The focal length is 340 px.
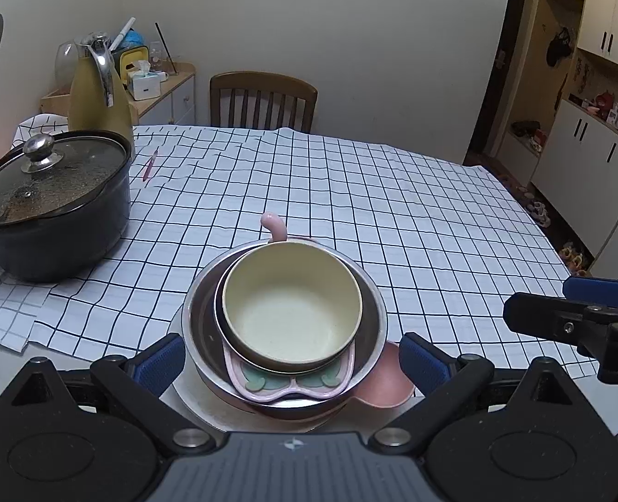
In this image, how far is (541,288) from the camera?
0.509 meters

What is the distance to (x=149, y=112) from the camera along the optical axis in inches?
33.56

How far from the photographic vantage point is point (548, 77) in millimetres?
2286

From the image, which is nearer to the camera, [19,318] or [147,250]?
[19,318]

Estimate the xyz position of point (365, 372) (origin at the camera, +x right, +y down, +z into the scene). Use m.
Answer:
(0.046, 0.098, 0.265)

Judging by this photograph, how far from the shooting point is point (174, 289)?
1.327 feet

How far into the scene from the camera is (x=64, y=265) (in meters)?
0.350

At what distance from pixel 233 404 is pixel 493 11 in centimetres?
161.9

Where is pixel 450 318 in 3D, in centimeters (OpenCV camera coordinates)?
(19.2, 9.0, 43.0)

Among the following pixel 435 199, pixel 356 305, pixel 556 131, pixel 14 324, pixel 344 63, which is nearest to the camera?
pixel 356 305

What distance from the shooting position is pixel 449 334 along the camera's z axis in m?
0.410

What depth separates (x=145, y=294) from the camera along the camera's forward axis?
0.390 m

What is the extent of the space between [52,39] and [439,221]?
1.163m

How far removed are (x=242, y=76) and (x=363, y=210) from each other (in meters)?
0.947

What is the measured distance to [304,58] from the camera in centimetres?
122.3

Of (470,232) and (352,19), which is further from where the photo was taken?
(352,19)

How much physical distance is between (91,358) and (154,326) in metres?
0.084

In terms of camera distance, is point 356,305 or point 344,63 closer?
point 356,305

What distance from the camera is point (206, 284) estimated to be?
0.307 m

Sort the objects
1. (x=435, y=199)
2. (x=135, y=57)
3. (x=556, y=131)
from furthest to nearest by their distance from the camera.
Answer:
(x=556, y=131) → (x=135, y=57) → (x=435, y=199)

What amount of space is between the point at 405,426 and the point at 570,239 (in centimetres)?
274.1

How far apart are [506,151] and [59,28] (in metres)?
3.353

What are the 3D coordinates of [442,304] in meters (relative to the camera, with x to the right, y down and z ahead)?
(0.186, 0.073, 0.451)
